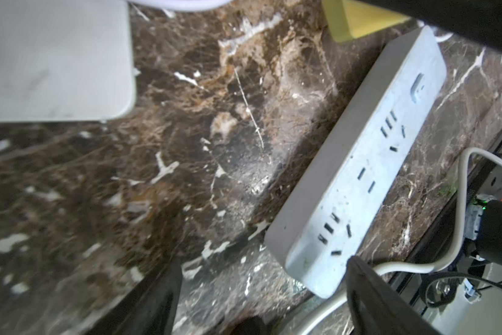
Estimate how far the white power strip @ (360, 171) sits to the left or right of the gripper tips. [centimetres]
right: 5.7
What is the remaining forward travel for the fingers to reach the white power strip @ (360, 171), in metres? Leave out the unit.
0.038
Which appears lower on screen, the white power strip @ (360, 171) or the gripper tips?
the gripper tips
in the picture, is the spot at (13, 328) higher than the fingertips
no
